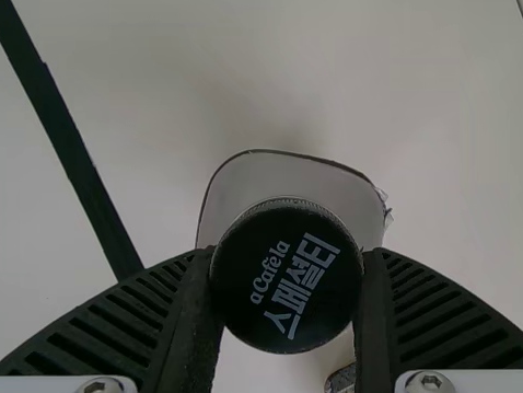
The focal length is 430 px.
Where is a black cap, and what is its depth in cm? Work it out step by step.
Pixel: (287, 266)
Endpoints: (210, 275), (361, 275)
Size in pixels = 361 - 210 = 151 px
Physical size ≈ 3.8 cm
Depth = focal length * physical size / size in pixels = 430 * 3.8 / 151 = 10.8 cm
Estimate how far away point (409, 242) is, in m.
0.296
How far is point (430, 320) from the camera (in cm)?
8.8
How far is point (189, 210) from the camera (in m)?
0.287
